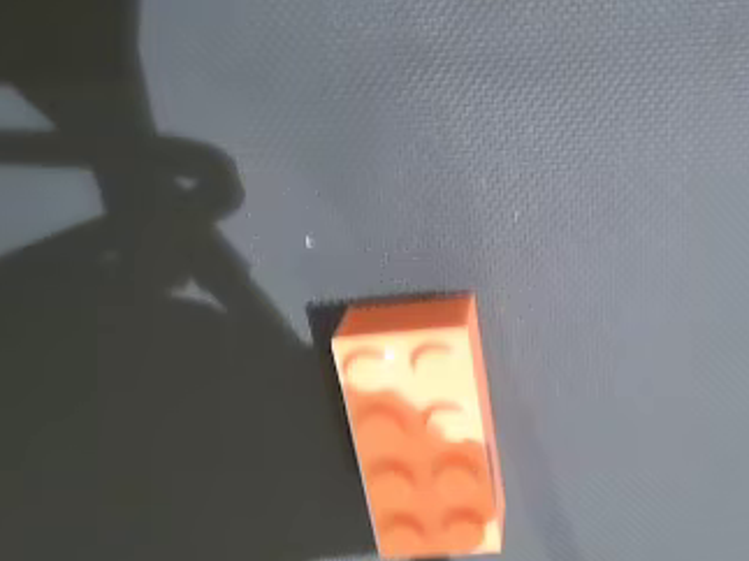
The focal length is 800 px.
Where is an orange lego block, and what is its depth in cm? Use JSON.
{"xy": [411, 367], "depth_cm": 9.8}
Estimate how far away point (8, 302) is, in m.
0.105
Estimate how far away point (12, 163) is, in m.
0.100
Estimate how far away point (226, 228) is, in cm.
10.3
